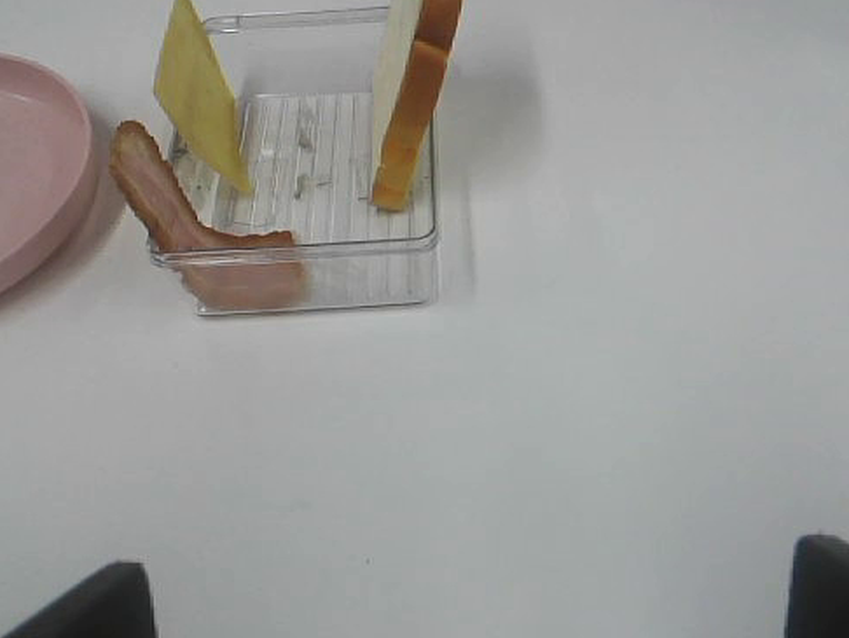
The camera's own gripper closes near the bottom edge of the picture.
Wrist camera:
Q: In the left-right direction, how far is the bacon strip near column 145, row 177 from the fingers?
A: Left 0.133 meters.
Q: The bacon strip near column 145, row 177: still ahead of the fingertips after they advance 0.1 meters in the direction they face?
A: Yes.
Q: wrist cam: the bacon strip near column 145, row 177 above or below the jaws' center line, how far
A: Up 0.018 meters.
